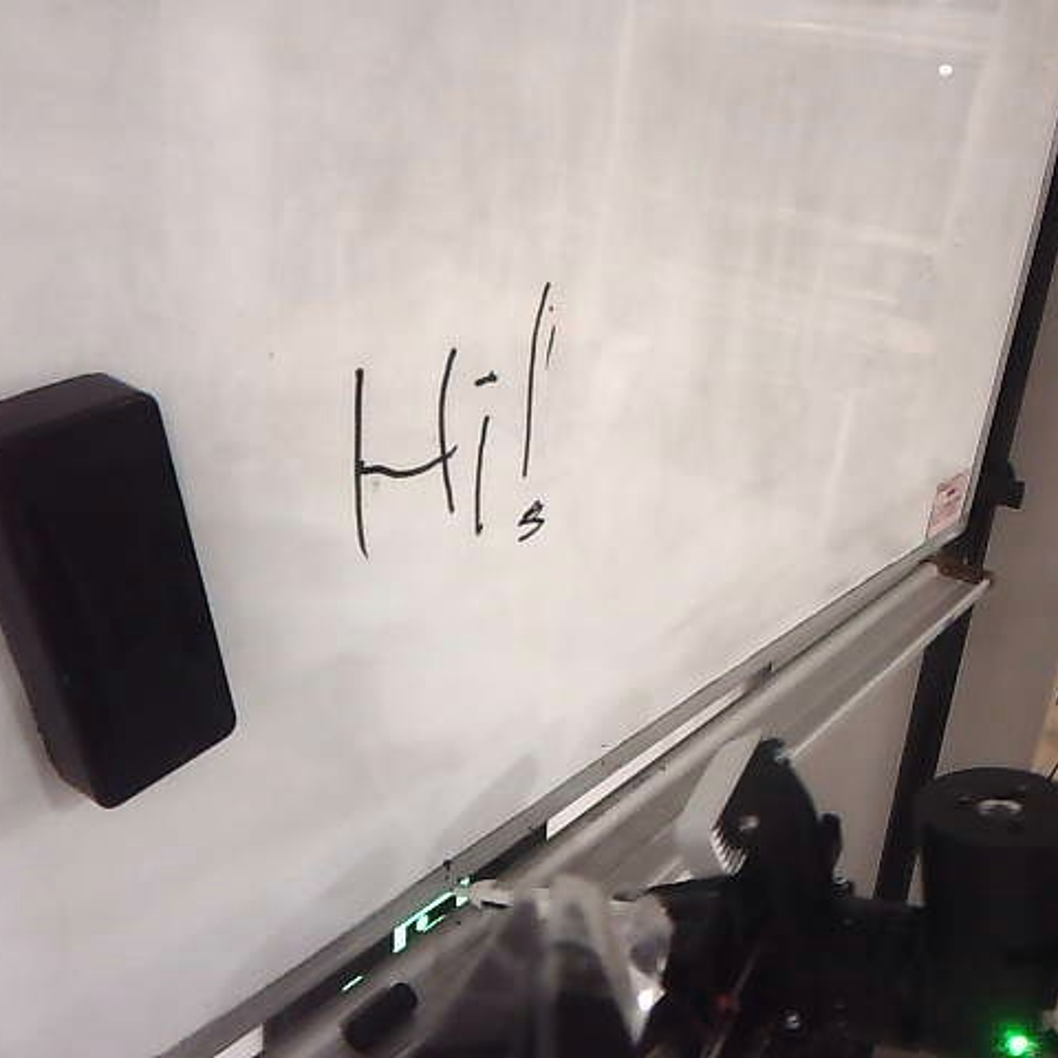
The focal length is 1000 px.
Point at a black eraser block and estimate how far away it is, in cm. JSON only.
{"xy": [58, 472], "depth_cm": 26.3}
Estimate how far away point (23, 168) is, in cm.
25.6
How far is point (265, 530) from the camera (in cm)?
35.5
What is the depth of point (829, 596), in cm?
86.4
